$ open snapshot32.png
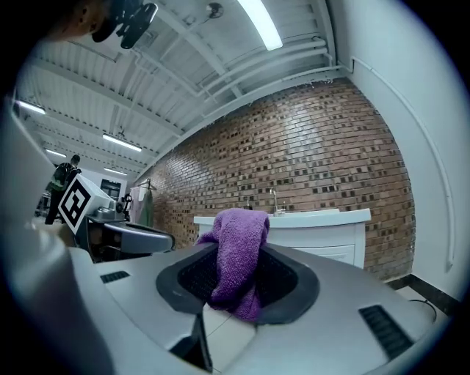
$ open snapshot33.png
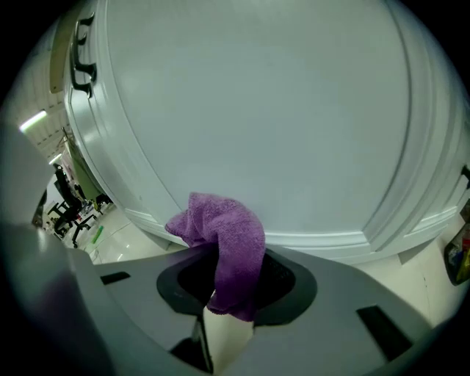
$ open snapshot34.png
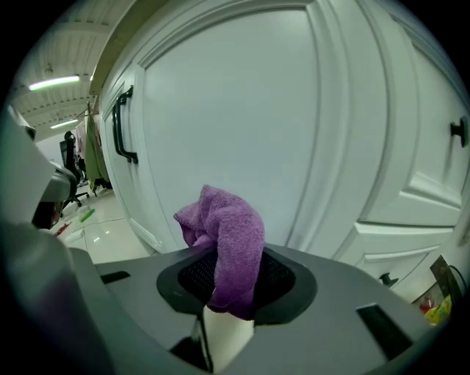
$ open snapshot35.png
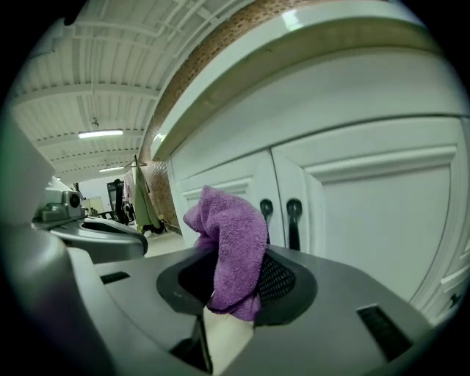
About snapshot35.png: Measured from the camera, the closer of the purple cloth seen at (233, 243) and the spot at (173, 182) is the purple cloth seen at (233, 243).
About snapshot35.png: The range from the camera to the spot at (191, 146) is 0.2 m.
